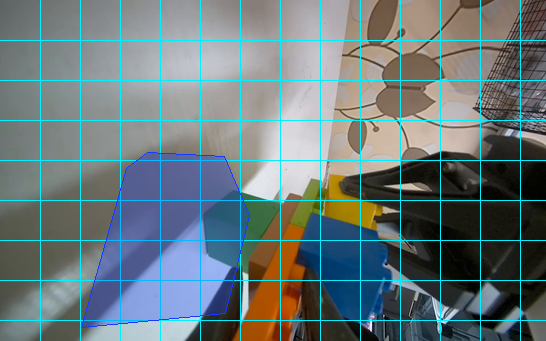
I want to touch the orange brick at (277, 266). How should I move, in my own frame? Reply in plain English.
2mm to the right, 15mm up and 6mm back, gripper frame.
